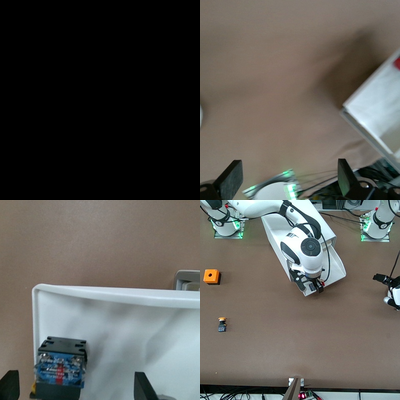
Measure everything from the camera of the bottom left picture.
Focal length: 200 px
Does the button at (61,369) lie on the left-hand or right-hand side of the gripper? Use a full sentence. To bring the tool in line with the button at (61,369), nudge it left.
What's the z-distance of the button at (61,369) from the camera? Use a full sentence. Along the camera's viewing axis, the button at (61,369) is 0.141 m out.
